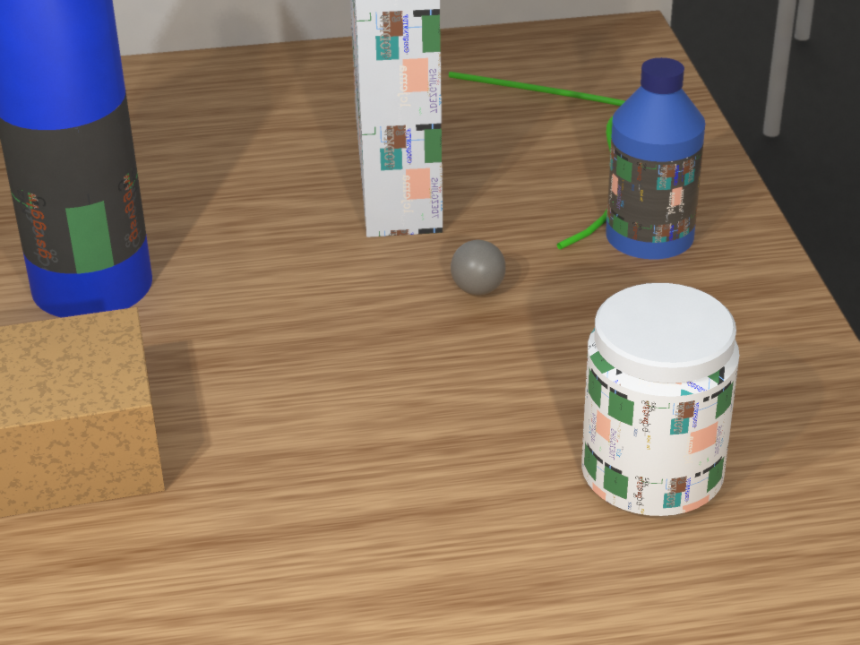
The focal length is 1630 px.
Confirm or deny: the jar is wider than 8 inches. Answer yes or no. no
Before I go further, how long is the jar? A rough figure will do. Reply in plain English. Judging from the image, the jar is about 6 inches long.
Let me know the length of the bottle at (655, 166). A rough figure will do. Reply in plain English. Along its longest axis, the bottle at (655, 166) measures 6 inches.
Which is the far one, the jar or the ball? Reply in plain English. Ranking the jar and the ball by depth, the farther comes out as the ball.
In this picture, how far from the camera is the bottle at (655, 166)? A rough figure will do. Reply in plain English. The distance from the camera to the bottle at (655, 166) is 46 inches.
